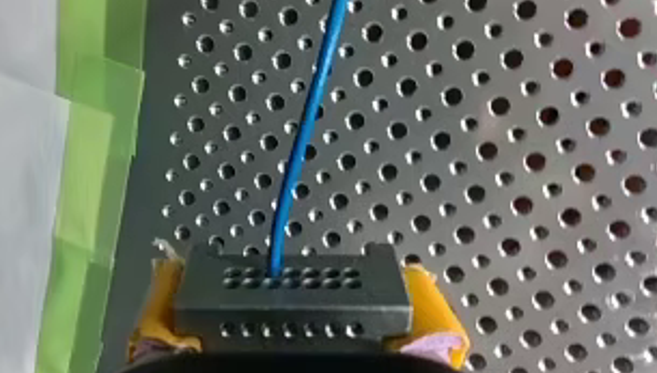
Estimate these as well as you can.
camera range to the green tape at (87, 130) (cm)	34
more distant of pixel (354, 244) / the dark connector at (291, 292)	pixel (354, 244)
pixel (20, 318) distance from the dark connector at (291, 292) (cm)	34
the green tape at (87, 130) ↔ pixel (608, 7) distance (cm)	26
real distance pixel (651, 244) to pixel (380, 227) (cm)	12
pixel (20, 318) z-depth (cm)	39
measured distance pixel (309, 201) to pixel (54, 294) (cm)	17
deeper of pixel (380, 227) and pixel (608, 7)	pixel (380, 227)
